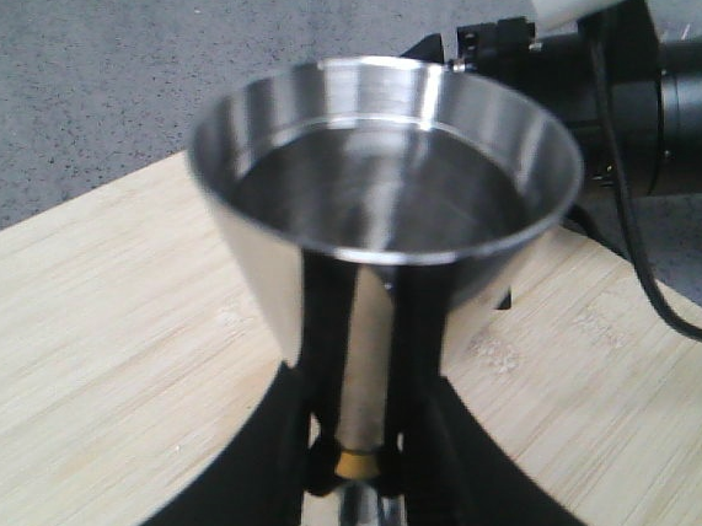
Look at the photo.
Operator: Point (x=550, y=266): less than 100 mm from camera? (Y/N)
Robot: N.
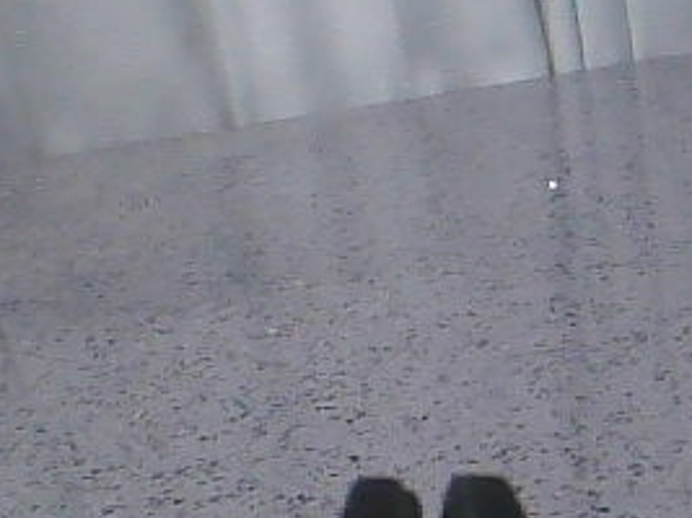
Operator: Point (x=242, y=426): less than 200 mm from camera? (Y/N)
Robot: N.
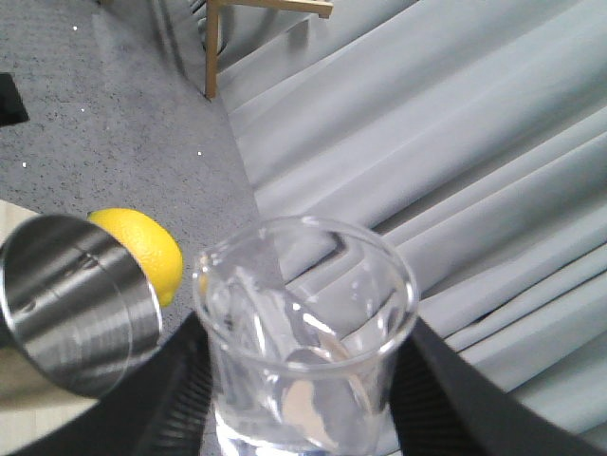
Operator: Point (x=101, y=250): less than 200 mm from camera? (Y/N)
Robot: Y.
